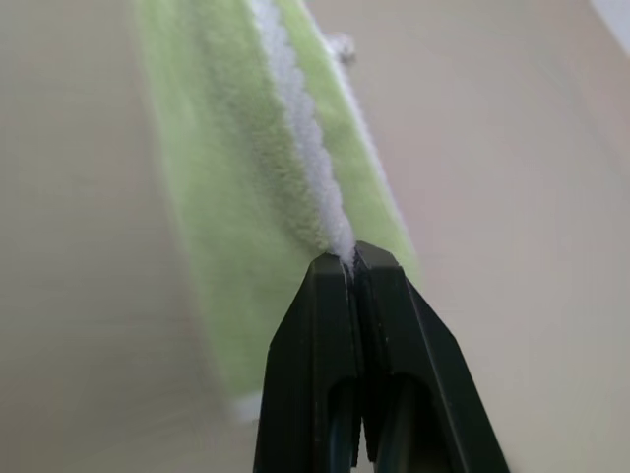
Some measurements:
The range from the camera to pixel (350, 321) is 6.7 centimeters.
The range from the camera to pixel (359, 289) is 7.6 centimeters.
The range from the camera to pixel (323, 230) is 9.0 centimeters.
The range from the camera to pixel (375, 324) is 6.5 centimeters.
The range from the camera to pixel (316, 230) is 8.8 centimeters.
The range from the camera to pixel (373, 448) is 6.6 centimeters.
